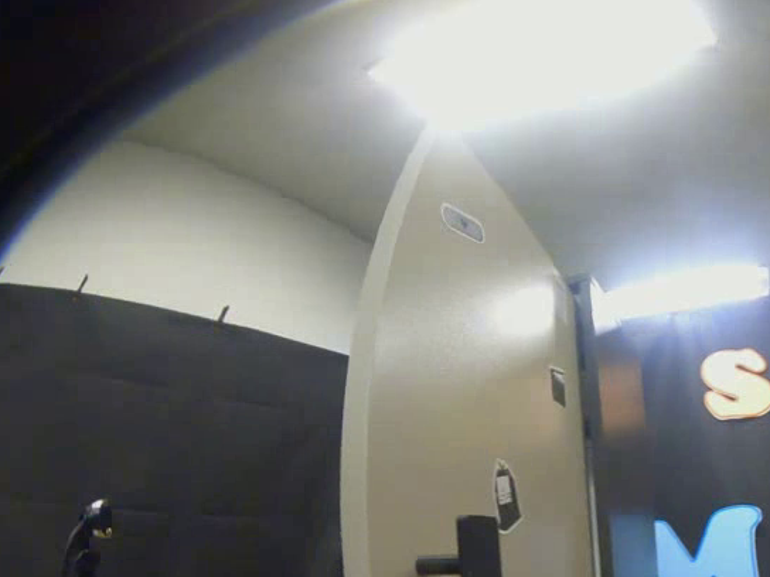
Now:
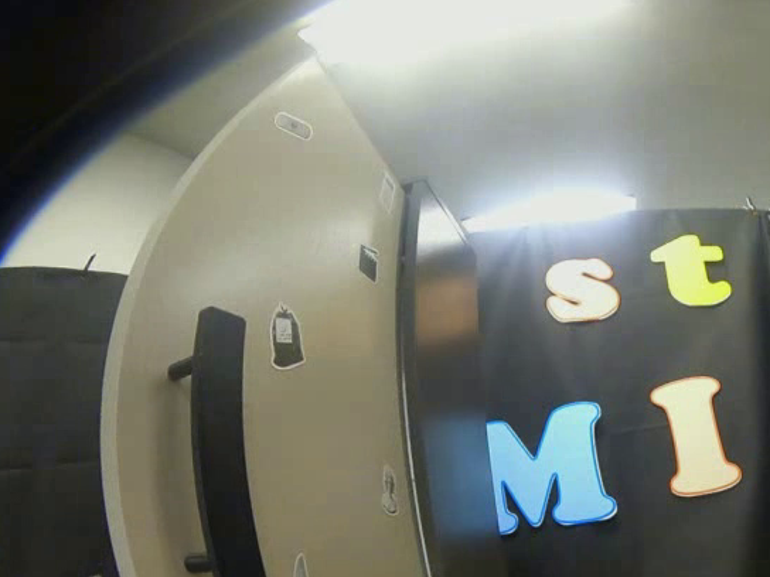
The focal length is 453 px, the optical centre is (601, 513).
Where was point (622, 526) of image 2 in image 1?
out of view
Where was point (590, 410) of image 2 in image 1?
[751, 514]
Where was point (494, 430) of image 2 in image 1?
[656, 530]
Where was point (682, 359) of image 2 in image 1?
out of view
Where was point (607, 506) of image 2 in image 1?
out of view
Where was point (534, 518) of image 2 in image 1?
out of view
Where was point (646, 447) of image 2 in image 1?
out of view
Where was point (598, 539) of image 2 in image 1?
out of view
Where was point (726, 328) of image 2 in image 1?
out of view
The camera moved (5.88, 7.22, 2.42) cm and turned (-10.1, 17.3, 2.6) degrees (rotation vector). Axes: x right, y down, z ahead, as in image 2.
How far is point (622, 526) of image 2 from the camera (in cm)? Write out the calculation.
In image 1: out of view, so can't triangulate
Estimated depth ≈ 100.7 cm
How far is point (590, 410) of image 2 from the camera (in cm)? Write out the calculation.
In image 1: (751, 514)
Lens distortion: too large to triangulate
Estimated depth ≈ 101.1 cm
